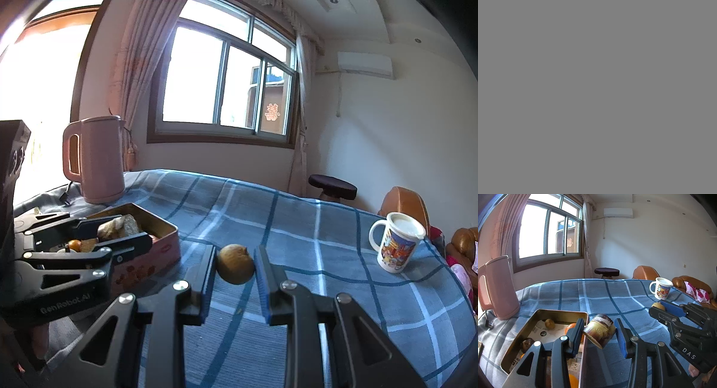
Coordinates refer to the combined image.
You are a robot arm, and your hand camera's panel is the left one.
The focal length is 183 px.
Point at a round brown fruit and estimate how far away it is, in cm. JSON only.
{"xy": [234, 264], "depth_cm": 10.7}
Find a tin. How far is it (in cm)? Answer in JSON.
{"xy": [156, 254], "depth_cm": 21.6}
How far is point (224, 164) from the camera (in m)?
1.614
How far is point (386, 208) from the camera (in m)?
1.230
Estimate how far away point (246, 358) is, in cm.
12.8
